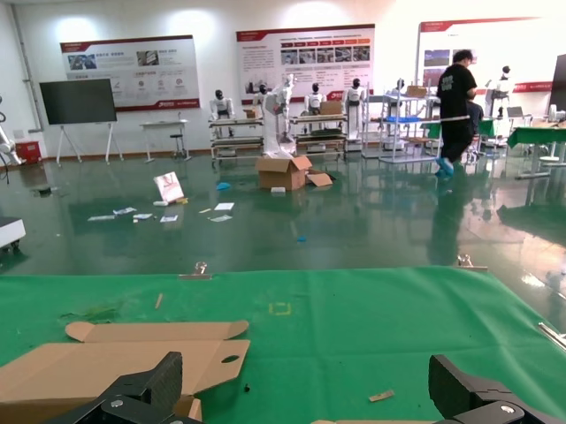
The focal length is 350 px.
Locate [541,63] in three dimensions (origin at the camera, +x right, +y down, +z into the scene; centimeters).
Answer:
(475.7, -280.2, 634.7)

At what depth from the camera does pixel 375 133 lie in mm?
7025

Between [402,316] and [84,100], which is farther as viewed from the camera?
[84,100]

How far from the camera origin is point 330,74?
22.596ft

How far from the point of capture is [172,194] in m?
4.056

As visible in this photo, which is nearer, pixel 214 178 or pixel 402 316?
pixel 402 316

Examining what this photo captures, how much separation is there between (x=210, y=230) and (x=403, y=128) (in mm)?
4907

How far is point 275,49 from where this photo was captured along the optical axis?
22.199 feet

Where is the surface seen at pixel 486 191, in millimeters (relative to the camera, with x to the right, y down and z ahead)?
(2621, -298, 4466)

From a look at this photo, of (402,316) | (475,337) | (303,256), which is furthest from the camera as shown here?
(303,256)

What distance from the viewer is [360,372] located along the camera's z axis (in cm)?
47.3

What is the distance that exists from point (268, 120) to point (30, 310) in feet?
17.795

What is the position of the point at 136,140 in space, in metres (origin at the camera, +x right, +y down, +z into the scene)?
(-3.103, -1.535, 7.222)

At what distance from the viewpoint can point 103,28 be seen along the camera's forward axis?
6.490m

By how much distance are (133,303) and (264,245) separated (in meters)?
2.364

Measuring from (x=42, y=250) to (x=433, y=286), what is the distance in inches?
129.46

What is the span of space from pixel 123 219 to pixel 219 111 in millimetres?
4023

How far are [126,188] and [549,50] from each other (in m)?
7.709

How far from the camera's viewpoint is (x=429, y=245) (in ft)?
9.782

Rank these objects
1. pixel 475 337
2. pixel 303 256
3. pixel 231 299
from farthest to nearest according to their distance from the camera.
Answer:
pixel 303 256, pixel 231 299, pixel 475 337

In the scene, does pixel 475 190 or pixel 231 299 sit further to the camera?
pixel 475 190

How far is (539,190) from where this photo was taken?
4.392 metres

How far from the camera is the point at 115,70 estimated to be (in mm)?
6728
